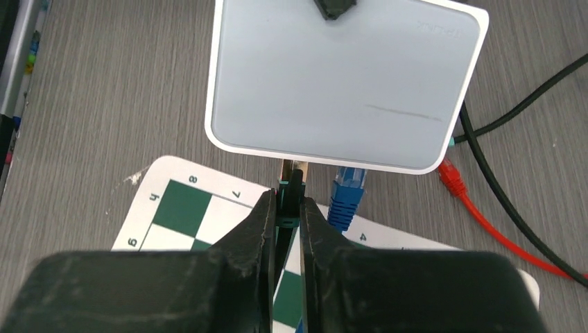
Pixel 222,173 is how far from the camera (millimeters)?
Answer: About 250 mm
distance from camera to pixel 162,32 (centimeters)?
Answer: About 28.1 cm
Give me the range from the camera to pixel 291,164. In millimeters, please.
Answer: About 136 mm
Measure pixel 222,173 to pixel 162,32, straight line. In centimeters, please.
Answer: About 15.1 cm
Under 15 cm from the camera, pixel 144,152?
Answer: No
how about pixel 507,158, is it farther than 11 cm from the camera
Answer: Yes
